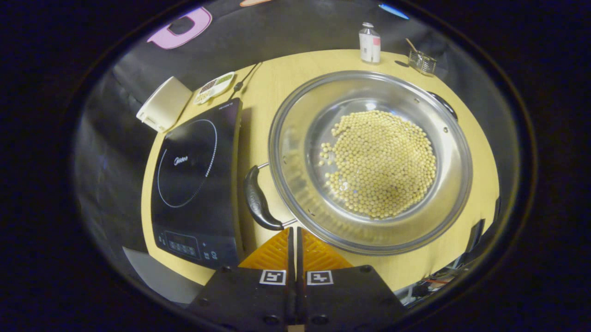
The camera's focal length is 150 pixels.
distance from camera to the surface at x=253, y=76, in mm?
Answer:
That's 371mm.
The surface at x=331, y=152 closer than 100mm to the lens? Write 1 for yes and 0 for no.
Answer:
0
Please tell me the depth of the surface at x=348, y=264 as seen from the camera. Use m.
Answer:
About 0.075m from the camera.
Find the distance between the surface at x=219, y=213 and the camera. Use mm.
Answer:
About 177mm from the camera.
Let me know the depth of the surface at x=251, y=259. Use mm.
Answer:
The camera is 82mm from the surface at x=251, y=259.
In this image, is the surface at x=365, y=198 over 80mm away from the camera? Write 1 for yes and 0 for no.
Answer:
1
